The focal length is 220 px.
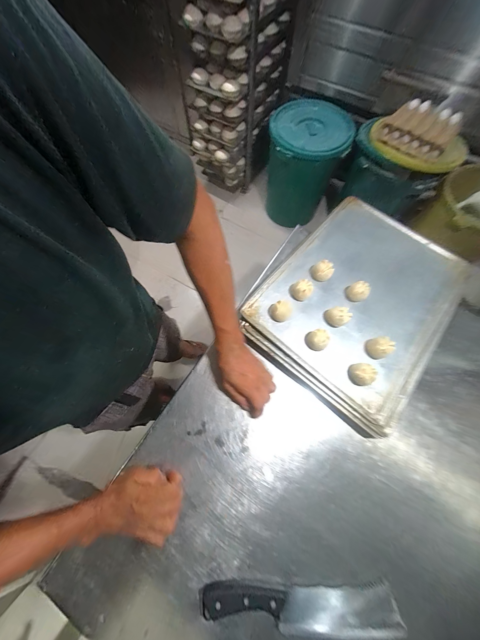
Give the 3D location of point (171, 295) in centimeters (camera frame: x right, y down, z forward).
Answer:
(-42.6, -15.2, 138.6)

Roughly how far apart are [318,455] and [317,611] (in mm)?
205

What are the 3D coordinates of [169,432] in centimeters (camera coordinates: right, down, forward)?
(-13.2, 21.2, 41.9)

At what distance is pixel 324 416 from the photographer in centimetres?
43.4

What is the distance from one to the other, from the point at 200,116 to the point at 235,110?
20.7 cm

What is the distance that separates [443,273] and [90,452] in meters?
1.590

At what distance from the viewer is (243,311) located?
46.6 cm

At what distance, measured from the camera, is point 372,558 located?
1.200 ft

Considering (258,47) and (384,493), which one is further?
(258,47)

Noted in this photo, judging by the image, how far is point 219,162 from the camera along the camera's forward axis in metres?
1.363

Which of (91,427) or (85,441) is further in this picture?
(85,441)

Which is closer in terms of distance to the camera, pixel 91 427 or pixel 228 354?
pixel 228 354

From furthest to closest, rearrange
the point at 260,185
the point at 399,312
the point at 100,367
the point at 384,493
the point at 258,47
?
the point at 260,185 → the point at 258,47 → the point at 399,312 → the point at 384,493 → the point at 100,367

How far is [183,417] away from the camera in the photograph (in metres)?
0.429

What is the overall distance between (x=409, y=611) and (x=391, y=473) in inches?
7.17

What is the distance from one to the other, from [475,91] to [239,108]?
101.2 centimetres

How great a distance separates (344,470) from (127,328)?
447mm

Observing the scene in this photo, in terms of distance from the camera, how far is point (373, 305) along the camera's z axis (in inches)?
18.91

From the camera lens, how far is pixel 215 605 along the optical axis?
1.060 feet

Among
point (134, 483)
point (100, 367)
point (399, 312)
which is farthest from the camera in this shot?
point (399, 312)

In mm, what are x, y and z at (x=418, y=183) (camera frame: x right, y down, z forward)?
(817, -623, 1018)

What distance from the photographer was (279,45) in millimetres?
1146

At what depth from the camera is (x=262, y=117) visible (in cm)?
139.6
